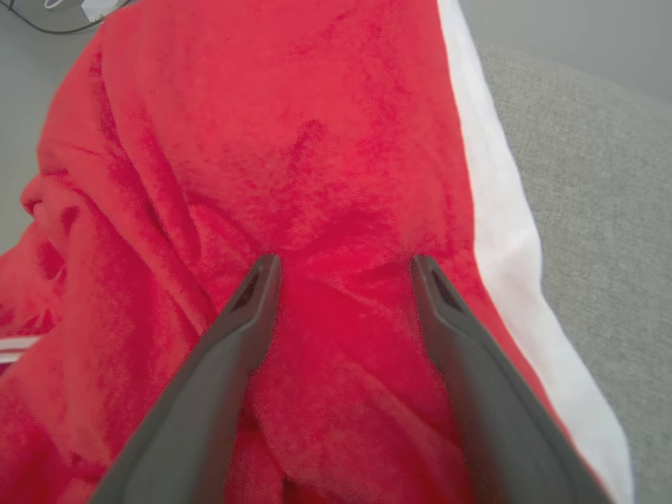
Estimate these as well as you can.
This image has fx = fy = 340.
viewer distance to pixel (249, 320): 81 millimetres
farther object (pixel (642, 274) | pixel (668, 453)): pixel (642, 274)
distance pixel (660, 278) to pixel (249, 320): 172 millimetres
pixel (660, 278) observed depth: 137 millimetres
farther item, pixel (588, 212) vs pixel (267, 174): pixel (588, 212)
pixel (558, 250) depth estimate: 147 millimetres
